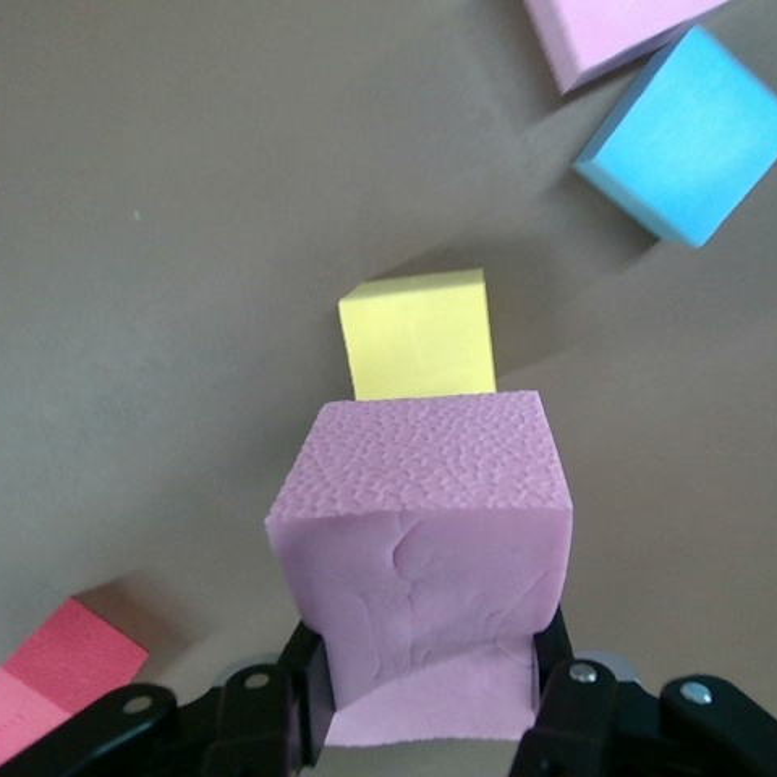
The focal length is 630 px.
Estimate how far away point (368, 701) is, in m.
0.14
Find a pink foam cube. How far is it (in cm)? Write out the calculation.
Pixel: (420, 518)
Edges: (283, 567), (570, 501)
Size in the image = √((570 − 283)² + (567 − 501)²) = 294 px
Physical size ≈ 5.9 cm
Distance from the camera = focal length × physical size ÷ size in the image = 630 × 5.9 ÷ 294 = 12.6 cm
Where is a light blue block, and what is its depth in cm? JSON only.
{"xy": [696, 130], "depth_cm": 25.0}
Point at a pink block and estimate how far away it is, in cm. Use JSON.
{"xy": [590, 36], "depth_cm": 23.9}
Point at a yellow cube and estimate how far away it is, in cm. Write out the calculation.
Pixel: (416, 332)
Edges: (346, 345), (489, 330)
Size in the image = √((489 − 346)² + (345 − 330)²) = 144 px
Physical size ≈ 6.2 cm
Distance from the camera = focal length × physical size ÷ size in the image = 630 × 6.2 ÷ 144 = 27.1 cm
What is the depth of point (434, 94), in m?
0.29
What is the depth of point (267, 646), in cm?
39.2
